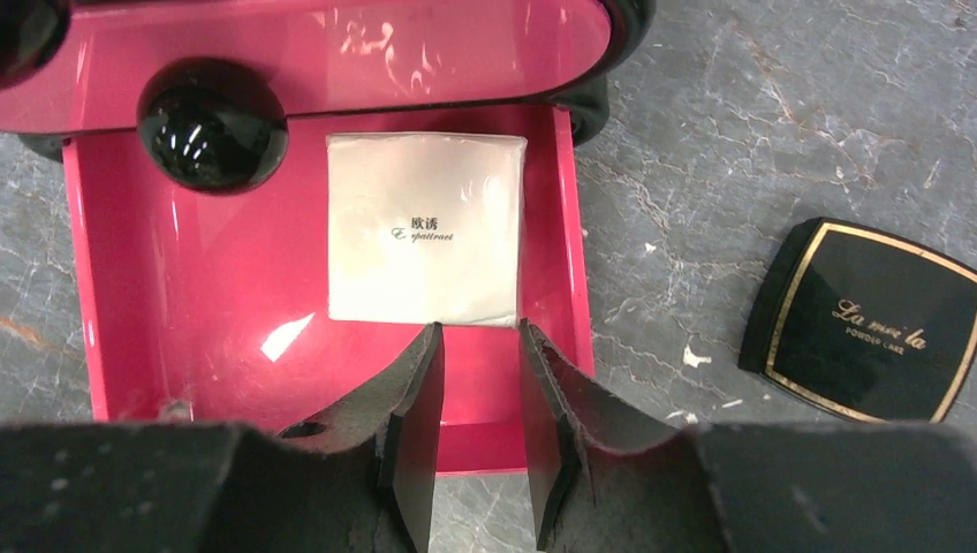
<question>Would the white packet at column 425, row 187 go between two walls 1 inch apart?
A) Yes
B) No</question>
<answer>B) No</answer>
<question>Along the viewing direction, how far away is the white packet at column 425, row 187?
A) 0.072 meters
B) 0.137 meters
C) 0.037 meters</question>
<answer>B) 0.137 meters</answer>
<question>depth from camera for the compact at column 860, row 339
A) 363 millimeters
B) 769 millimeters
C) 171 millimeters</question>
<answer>C) 171 millimeters</answer>
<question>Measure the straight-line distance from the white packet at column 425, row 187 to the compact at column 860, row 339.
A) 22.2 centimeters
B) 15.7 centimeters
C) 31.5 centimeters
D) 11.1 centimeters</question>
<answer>B) 15.7 centimeters</answer>
